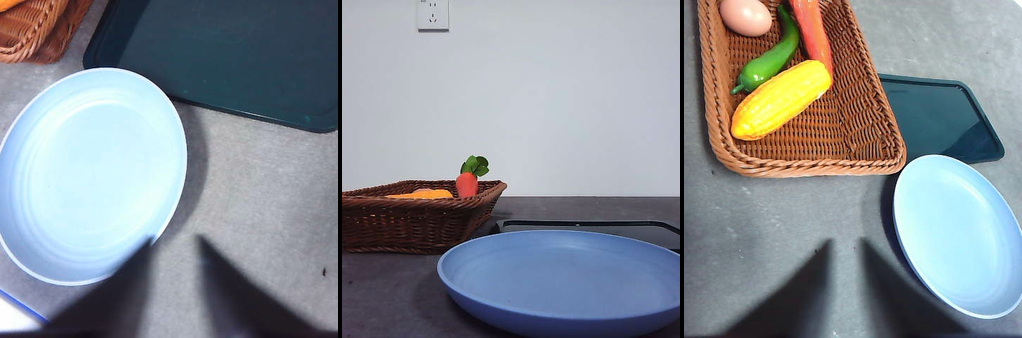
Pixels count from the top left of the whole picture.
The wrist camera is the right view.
Judging by depth only, is the counter at (x=700, y=233) nearer to the viewer than the surface at (x=969, y=296)? Write 1 for yes and 0 for no.
1

Judging by depth only, is the surface at (x=989, y=41) nearer to the viewer than the surface at (x=732, y=73)? Write 1 for yes and 0 for no.
0

Judging by depth only, is the surface at (x=842, y=207) nearer to the viewer than the surface at (x=919, y=90)? Write 1 for yes and 0 for no.
1

What's the depth to the surface at (x=781, y=152)? I need it in cm.
34.1

From the camera, how far is the surface at (x=709, y=178)? I need it in cm.
30.3

